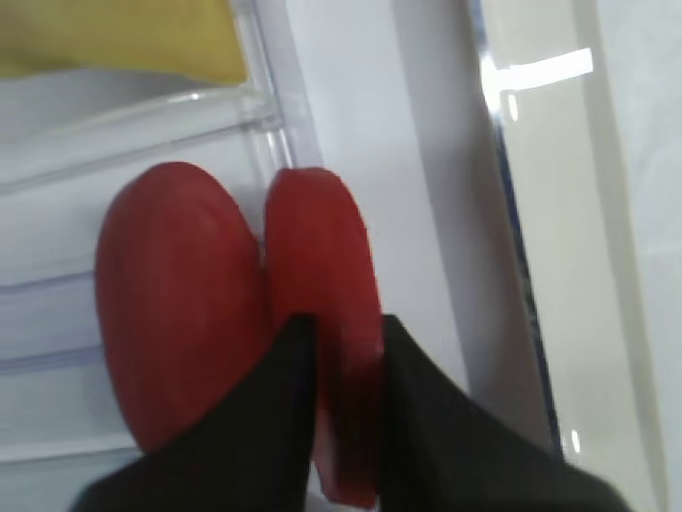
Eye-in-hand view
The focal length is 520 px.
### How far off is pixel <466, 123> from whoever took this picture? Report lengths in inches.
Looks like 6.3 inches.

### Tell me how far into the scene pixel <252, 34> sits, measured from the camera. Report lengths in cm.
Looks like 16.6 centimeters.

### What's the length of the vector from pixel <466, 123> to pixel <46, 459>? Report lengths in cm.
The distance is about 20.7 centimeters.

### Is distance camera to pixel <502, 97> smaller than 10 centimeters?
No.

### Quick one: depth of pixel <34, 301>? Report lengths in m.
It's roughly 0.200 meters from the lens.

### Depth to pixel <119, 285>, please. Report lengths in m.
Estimated at 0.104 meters.

